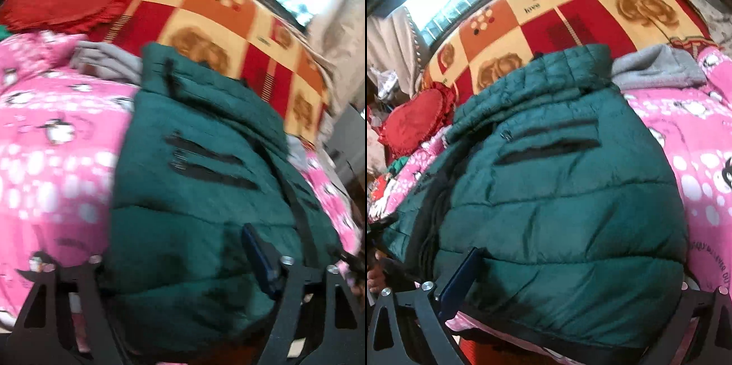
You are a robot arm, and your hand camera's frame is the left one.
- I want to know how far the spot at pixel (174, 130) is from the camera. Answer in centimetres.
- 19cm
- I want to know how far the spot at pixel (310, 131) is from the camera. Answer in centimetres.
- 60cm
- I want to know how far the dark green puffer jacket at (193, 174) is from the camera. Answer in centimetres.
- 16cm
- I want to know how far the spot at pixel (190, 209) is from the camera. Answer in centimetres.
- 13cm
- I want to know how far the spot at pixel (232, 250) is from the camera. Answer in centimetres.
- 12cm
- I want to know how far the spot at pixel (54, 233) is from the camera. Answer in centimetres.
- 9cm
